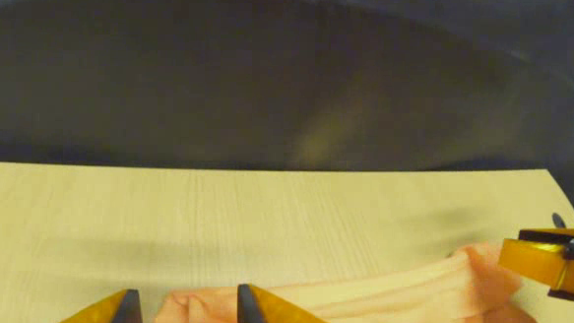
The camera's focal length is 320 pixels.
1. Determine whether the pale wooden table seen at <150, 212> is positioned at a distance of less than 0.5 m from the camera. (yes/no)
yes
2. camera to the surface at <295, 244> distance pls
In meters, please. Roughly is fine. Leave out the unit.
0.26
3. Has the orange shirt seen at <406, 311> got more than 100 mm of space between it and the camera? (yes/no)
yes
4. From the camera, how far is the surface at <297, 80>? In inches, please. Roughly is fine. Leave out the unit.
11
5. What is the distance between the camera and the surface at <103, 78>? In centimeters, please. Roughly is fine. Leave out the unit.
22
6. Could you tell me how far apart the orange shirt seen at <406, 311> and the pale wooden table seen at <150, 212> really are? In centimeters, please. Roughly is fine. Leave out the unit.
24
